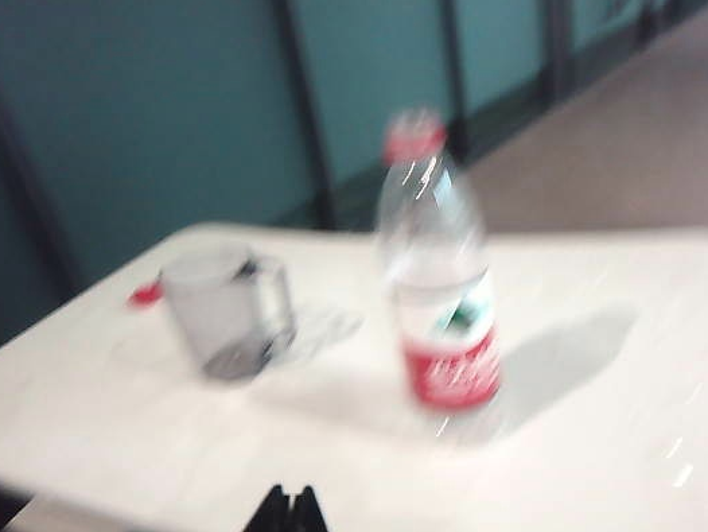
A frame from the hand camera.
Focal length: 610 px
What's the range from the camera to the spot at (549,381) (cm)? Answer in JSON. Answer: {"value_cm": 46.0}
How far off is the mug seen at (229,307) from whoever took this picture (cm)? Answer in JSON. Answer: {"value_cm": 49.3}
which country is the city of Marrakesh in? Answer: Marrakesh is in Morocco.
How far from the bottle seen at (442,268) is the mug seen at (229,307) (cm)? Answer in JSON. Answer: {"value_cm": 20.9}
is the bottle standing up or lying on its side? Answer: It's standing upright.
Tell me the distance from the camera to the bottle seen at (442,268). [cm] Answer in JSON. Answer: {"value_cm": 35.2}
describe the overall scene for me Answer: A blurry, tilted view of a white table with a clear plastic bottle and a transparent cup with a handle on it. A small red item lies near the cup, and dark gripper tips show at the bottom edge. Behind the table are teal panels with dark frames and a brownish floor.
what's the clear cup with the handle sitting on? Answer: the white tabletop
